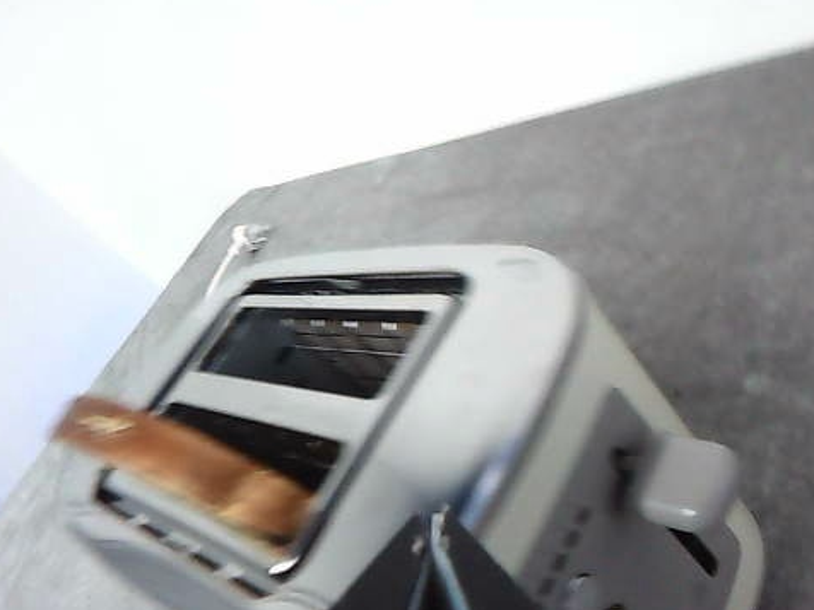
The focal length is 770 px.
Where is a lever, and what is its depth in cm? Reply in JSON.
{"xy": [684, 482], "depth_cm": 21.1}
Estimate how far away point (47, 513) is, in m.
0.806
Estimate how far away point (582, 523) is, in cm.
21.7
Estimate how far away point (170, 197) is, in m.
1.158
